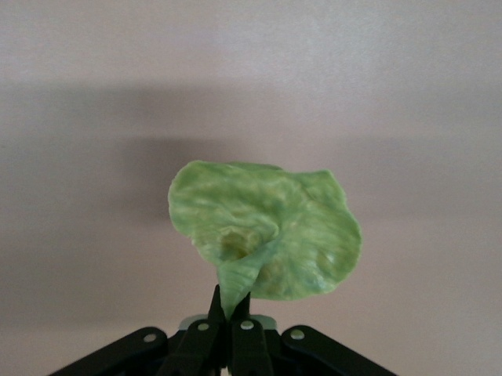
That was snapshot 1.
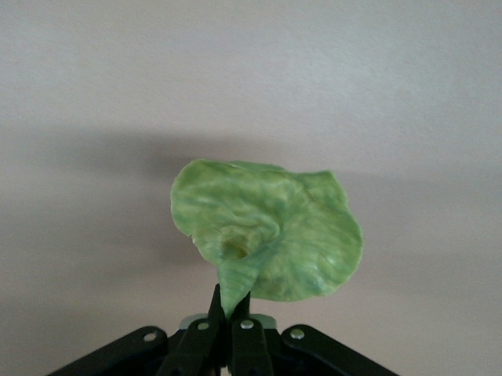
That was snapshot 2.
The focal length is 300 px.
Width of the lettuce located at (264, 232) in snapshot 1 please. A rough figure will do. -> I'd put it at 80 mm.
